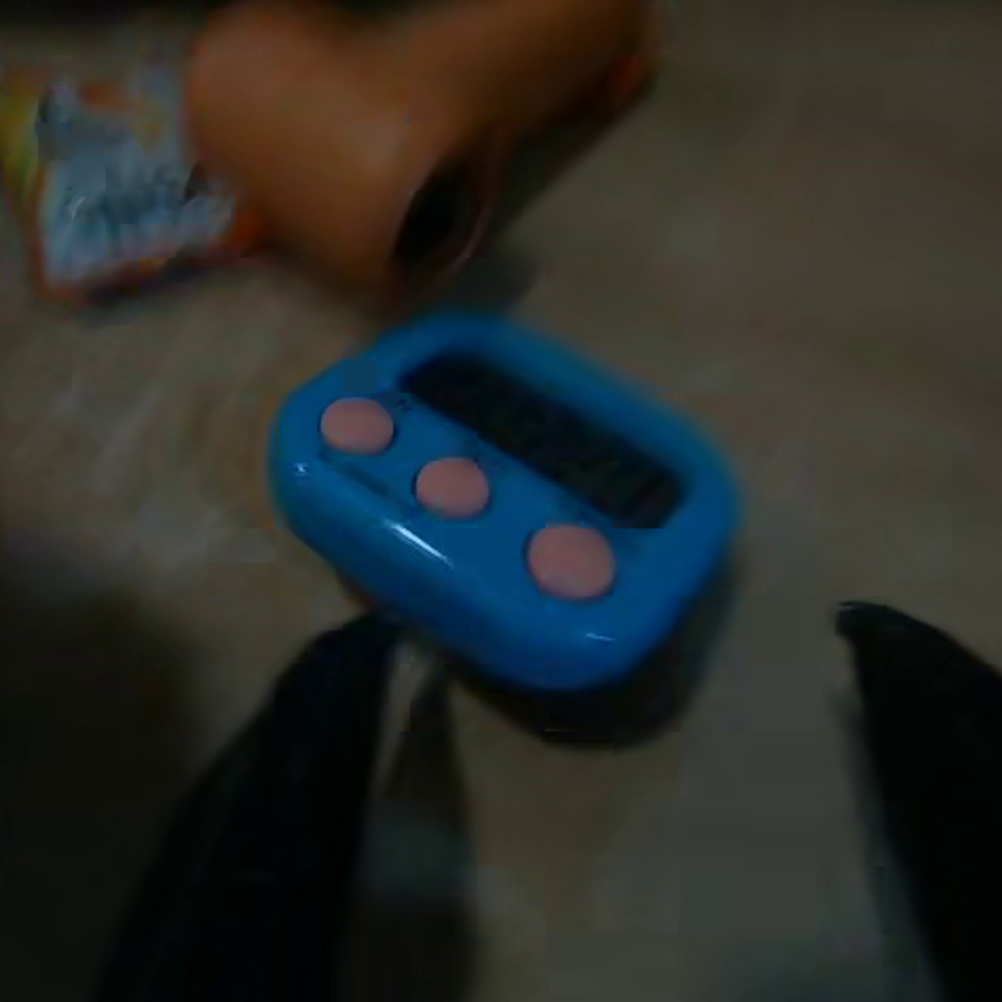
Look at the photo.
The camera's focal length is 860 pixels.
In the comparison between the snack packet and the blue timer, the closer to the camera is the blue timer.
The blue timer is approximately 6.4 cm in width.
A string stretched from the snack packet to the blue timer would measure 11.8 cm.
